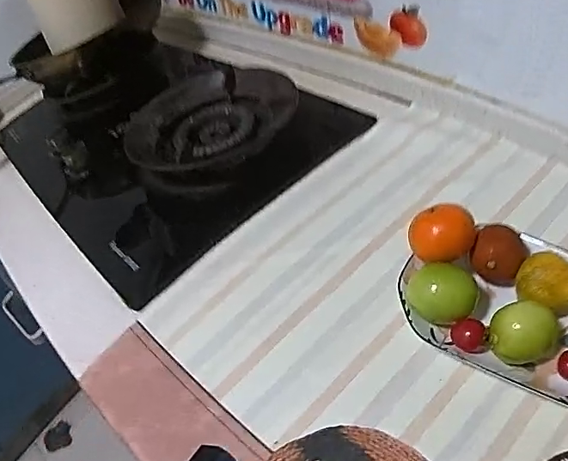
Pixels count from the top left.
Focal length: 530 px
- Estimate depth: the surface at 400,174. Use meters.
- 0.621m
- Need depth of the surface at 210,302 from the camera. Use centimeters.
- 54.6cm
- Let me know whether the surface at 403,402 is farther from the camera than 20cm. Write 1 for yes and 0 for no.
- 1
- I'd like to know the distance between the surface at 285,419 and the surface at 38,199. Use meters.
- 0.559m
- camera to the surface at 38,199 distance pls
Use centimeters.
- 77.0cm
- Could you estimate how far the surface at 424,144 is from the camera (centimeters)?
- 65.2cm
